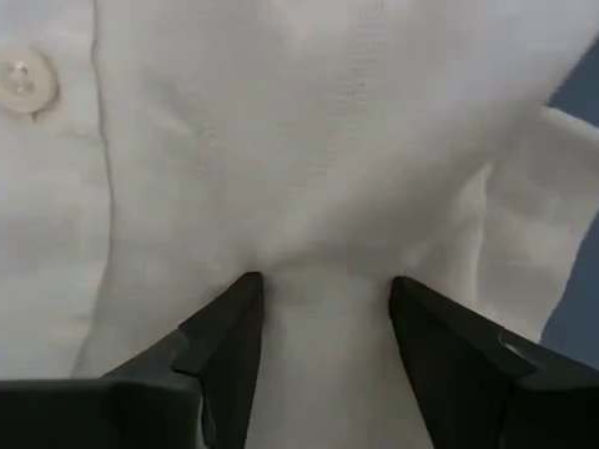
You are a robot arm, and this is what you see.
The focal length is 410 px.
Q1. Of the two sideways gaps around the button located at <19, 75>, is the gap to the left border the larger one?
A1. No.

Q2. In standard image coordinates, is the x value of the button located at <19, 75> less than half the image width?
A2. Yes.

